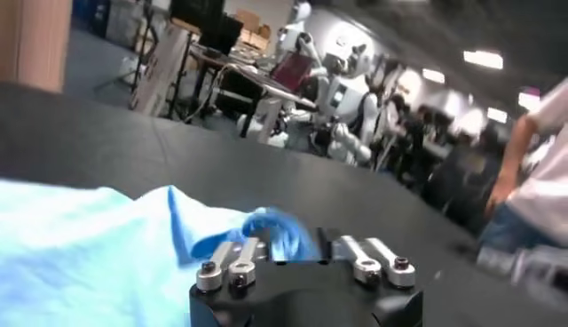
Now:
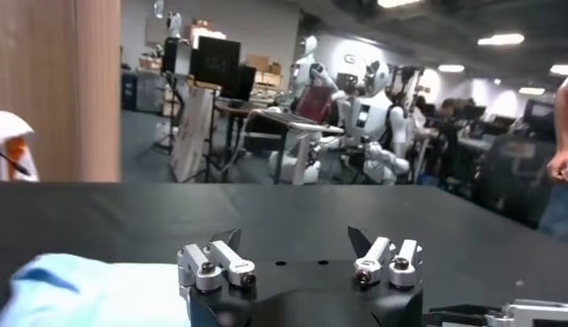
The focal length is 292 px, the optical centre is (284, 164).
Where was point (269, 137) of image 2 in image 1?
[242, 99]
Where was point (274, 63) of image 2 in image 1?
[265, 26]
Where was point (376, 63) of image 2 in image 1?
[363, 46]
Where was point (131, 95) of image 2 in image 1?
[102, 19]
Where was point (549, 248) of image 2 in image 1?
[475, 249]
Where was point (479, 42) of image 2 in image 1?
[465, 57]
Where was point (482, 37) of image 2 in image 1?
[466, 50]
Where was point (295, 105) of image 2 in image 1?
[274, 70]
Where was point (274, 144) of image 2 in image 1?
[245, 107]
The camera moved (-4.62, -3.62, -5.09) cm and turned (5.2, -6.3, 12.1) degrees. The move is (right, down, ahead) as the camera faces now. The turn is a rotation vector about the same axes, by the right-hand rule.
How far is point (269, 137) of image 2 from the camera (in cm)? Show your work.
In image 1: (242, 99)
Lens distortion: small
With the camera's turn undone = (242, 99) rotated by (-5.2, 6.3, -12.1) degrees = (265, 133)
Disparity in x = 265 - 269 = -4 px, too small to triangulate
Depth: about 406.0 cm
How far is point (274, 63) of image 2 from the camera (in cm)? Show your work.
In image 1: (265, 26)
Lens distortion: small
With the camera's turn undone = (265, 26) rotated by (-5.2, 6.3, -12.1) degrees = (272, 61)
Disparity in x = 272 - 274 = -2 px, too small to triangulate
Depth: about 648.2 cm
